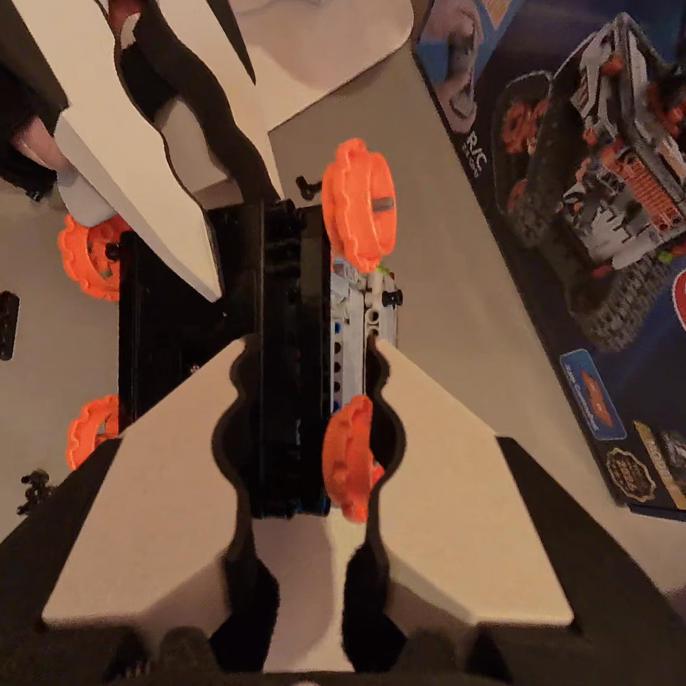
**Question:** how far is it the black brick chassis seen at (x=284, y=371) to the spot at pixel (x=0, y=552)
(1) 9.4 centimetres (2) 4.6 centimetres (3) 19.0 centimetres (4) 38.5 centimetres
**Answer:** (1) 9.4 centimetres

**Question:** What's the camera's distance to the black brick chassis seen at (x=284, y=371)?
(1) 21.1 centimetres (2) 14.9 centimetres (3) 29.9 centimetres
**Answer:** (2) 14.9 centimetres

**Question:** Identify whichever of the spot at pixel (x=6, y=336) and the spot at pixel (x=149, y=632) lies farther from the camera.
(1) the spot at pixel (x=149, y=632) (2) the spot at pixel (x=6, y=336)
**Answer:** (2) the spot at pixel (x=6, y=336)

